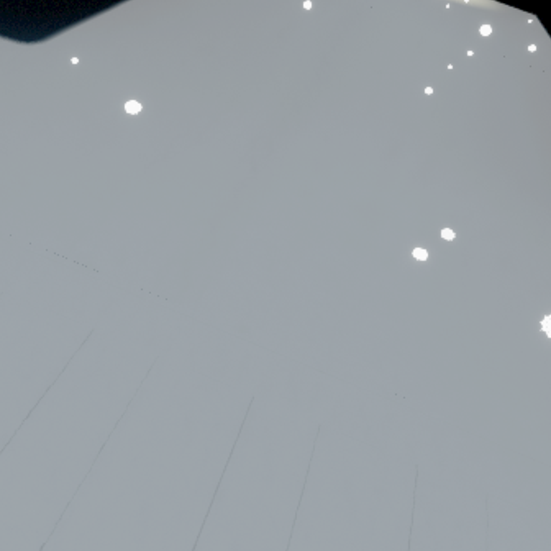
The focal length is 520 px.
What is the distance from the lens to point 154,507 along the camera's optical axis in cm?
385

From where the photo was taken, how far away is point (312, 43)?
940 centimetres

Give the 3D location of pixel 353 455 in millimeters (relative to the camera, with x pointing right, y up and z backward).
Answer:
(621, -1344, -4360)

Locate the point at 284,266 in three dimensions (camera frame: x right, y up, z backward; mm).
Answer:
(106, 125, -5480)

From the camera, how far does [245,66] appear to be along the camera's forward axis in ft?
26.8

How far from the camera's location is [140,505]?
12.6 ft

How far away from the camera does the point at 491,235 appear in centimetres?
666

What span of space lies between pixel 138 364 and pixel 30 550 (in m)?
1.31

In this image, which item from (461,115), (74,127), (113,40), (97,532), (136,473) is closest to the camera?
(97,532)

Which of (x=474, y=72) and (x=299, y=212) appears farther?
(x=474, y=72)

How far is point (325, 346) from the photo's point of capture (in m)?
4.96

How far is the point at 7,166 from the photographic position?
18.1 ft

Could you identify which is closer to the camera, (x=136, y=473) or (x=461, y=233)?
(x=136, y=473)

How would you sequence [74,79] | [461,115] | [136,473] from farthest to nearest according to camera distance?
[461,115] → [74,79] → [136,473]

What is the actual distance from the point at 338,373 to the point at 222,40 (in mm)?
6387

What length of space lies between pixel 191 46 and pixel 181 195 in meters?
3.74

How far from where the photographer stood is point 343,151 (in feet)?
23.5

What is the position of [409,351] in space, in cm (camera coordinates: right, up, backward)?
(128, -69, -513)

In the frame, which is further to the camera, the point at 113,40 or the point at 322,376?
the point at 113,40

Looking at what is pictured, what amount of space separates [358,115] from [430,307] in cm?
372

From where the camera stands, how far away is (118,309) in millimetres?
4724

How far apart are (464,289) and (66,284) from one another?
4078 mm

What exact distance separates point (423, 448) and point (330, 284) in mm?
1736
